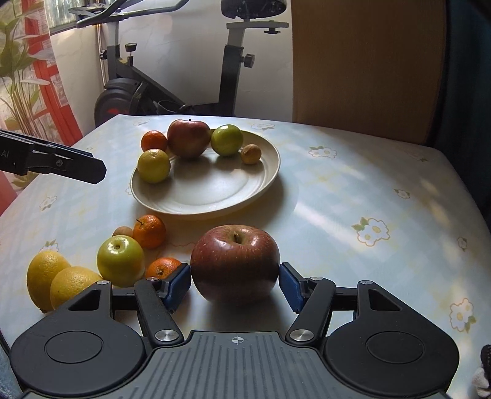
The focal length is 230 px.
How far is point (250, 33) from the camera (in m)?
0.780
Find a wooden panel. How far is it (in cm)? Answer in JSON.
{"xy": [365, 61], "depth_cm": 30.4}
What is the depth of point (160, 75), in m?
1.056
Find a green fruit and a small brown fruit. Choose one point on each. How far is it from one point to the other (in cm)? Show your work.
Green fruit: at (227, 140), depth ≈ 30.7 cm
Small brown fruit: at (251, 154), depth ≈ 29.9 cm
Gap in the image plane ≈ 3.9 cm
Depth gap = 30.7 - 29.9 = 0.8 cm
Distance = √(gap in the image plane² + depth gap²) = √(3.9² + 0.8²) = 4.0 cm
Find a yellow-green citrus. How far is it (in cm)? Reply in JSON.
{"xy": [153, 165], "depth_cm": 27.9}
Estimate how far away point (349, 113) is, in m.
0.391
